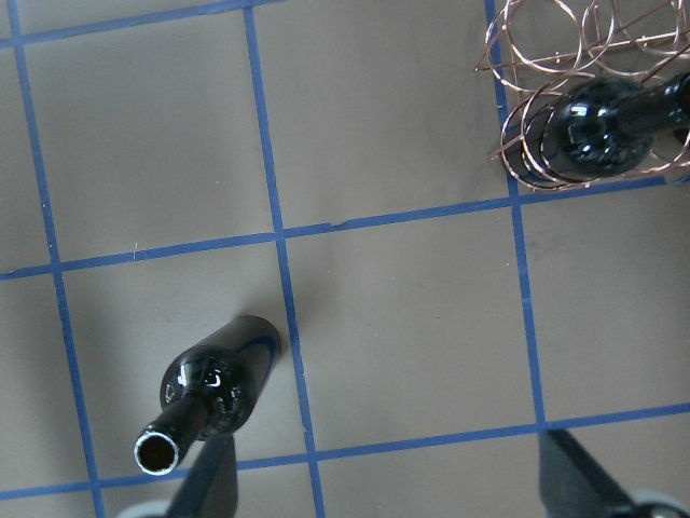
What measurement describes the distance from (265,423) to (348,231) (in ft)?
0.734

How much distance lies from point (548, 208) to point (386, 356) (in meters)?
0.226

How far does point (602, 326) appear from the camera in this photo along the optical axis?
517 millimetres

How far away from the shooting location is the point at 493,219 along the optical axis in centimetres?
51.3

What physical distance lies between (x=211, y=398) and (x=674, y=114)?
0.333 m

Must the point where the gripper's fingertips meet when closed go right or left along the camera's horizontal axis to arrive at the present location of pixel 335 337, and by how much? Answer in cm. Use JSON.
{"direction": "left", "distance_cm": 2.7}

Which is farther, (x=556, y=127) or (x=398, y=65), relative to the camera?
(x=398, y=65)

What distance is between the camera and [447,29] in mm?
502

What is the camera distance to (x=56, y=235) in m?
0.526

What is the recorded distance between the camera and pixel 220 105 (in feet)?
1.683

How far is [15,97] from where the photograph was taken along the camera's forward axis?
1.700 feet

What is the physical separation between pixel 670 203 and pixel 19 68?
0.687 m

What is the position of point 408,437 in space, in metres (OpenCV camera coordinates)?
(0.060, 0.194, 0.530)

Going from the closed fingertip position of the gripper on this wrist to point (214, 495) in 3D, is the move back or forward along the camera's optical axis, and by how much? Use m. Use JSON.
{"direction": "back", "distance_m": 0.039}

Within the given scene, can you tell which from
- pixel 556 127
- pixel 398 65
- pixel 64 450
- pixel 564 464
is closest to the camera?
pixel 564 464

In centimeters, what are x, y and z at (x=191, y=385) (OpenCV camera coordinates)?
(-11.4, 9.3, 35.5)

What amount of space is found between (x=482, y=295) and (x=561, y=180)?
0.159 meters

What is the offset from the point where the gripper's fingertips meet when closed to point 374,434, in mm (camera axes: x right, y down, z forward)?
(14, 130, 371)

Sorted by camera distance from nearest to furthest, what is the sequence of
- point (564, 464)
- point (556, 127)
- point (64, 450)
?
point (564, 464) < point (556, 127) < point (64, 450)

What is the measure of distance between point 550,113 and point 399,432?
34.8 cm

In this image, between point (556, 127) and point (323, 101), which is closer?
point (556, 127)

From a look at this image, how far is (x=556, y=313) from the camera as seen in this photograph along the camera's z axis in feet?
1.697

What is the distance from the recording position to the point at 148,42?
51.1 centimetres

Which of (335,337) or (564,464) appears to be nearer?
(564,464)

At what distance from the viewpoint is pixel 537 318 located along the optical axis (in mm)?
518

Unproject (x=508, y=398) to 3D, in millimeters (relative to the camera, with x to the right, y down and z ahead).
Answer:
(165, 151, 524)

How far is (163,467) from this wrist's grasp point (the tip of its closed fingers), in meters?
0.182
